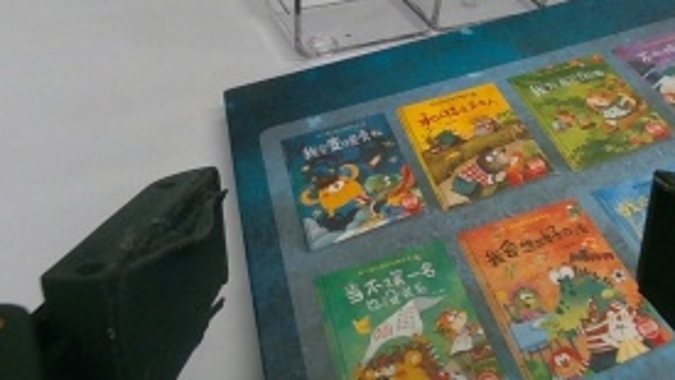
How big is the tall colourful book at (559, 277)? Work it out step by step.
Physical span: about 5.1 cm
Edges: (528, 212), (604, 369)
Span in pixels = sqrt((604 - 528)^2 + (369 - 212)^2) = 174 px
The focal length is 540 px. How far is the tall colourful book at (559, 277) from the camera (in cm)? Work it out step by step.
Distance = focal length * physical span / span in pixels = 540 * 5.1 / 174 = 15.8 cm
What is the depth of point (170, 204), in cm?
8.2
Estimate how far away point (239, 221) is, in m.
0.19
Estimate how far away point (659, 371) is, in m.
0.14
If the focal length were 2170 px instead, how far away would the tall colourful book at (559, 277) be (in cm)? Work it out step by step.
Distance = focal length * physical span / span in pixels = 2170 * 5.1 / 174 = 63.6 cm
